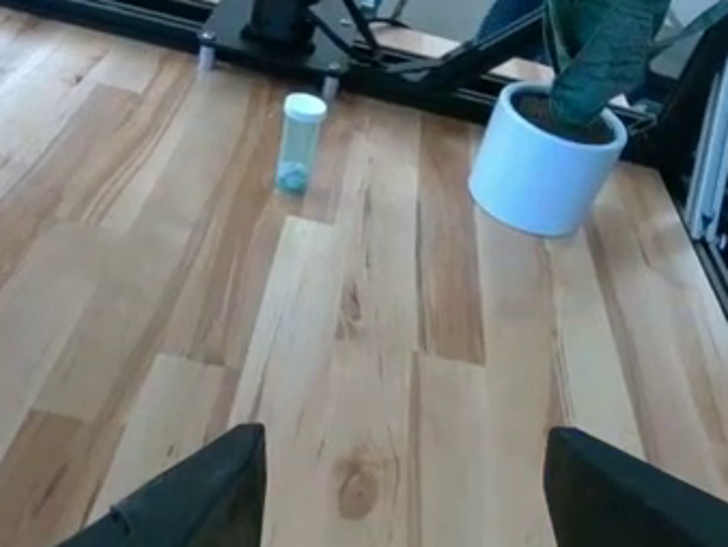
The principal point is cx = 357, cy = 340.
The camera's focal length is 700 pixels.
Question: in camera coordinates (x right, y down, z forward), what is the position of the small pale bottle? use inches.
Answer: (-1.3, -5.8, 17.7)

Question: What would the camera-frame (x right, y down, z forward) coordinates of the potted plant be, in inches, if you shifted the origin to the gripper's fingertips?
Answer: (4.9, -6.0, 14.2)

